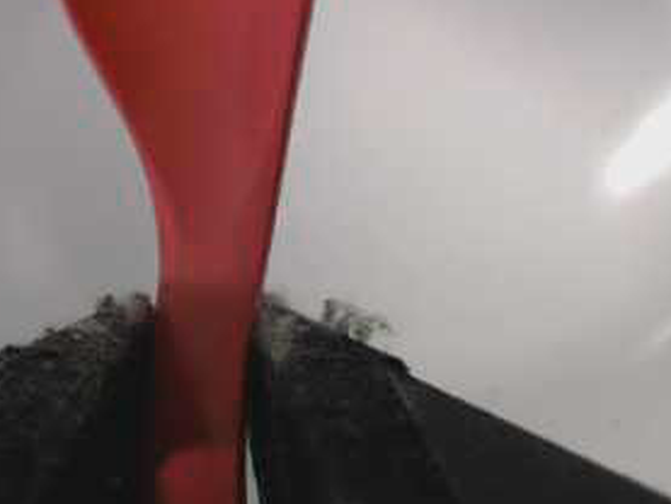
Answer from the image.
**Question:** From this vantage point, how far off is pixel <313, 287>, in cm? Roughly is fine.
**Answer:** 24 cm.

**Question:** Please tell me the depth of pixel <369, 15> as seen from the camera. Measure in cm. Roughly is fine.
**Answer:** 23 cm.

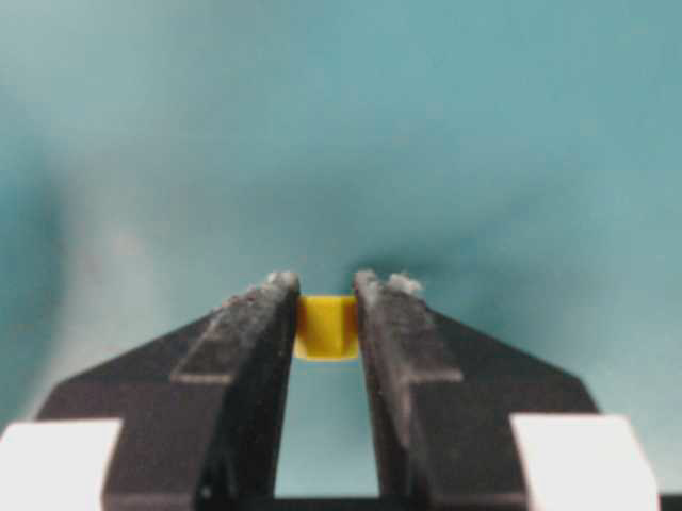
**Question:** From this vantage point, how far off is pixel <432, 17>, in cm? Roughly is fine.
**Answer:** 19 cm.

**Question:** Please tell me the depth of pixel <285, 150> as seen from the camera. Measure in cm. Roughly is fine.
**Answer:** 19 cm.

